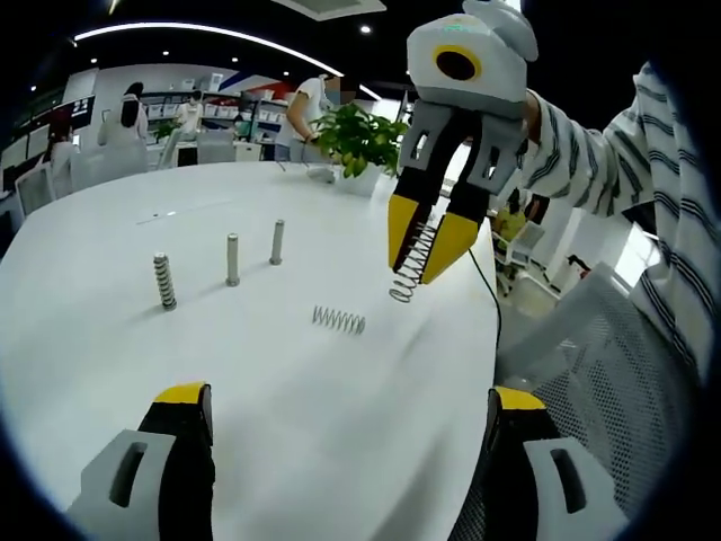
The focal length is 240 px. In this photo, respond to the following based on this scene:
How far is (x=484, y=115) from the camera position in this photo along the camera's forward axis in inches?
4.45

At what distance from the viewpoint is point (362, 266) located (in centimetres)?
35.9

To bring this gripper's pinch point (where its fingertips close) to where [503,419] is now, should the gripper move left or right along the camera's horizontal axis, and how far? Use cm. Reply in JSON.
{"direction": "right", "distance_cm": 5.3}

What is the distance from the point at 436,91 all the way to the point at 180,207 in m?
0.500

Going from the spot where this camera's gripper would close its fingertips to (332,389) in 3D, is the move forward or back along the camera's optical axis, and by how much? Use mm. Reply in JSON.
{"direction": "forward", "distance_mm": 58}

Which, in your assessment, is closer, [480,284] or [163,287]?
[163,287]

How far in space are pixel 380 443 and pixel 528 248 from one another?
9.325 feet

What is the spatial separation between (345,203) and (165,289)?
570 millimetres

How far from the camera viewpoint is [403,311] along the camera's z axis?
287 millimetres

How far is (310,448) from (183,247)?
1.007ft

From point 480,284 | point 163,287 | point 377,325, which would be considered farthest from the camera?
point 480,284

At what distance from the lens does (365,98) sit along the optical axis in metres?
4.840

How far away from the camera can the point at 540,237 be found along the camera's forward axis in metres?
2.082

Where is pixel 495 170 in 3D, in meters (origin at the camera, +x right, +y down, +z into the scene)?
(0.085, -0.066, 0.115)

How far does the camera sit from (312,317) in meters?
0.239

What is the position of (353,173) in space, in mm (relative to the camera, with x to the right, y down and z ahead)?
(-7, -359, 742)

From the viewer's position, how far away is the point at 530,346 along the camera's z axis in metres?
0.226

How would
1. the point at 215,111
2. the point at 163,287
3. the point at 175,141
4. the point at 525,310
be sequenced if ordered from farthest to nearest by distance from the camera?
the point at 215,111 > the point at 175,141 > the point at 525,310 > the point at 163,287

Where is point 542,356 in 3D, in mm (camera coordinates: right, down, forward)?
(217, 88, 203)

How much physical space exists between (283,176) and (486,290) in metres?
0.806

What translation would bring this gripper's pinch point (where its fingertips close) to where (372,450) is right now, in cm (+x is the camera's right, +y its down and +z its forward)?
(0.8, 5.9, 2.0)

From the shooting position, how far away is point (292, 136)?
1.329 metres

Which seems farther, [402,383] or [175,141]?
[175,141]

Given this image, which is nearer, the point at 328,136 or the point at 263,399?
the point at 263,399

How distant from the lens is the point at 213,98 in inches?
141.11

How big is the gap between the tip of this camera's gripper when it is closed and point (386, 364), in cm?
9.8

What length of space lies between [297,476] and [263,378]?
0.080 meters
